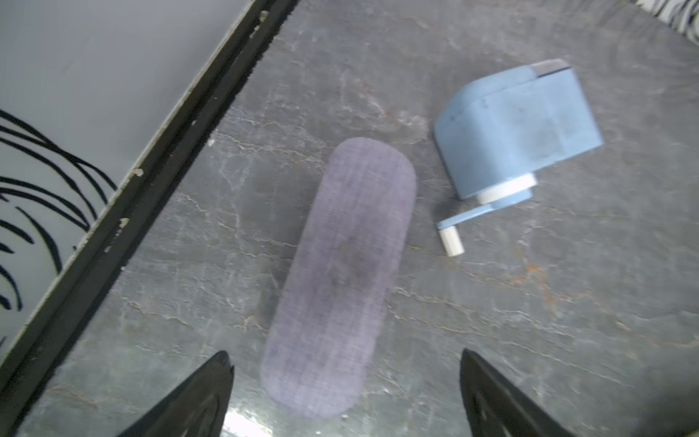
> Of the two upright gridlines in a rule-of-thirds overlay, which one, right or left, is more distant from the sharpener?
left
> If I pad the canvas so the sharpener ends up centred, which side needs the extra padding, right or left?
right
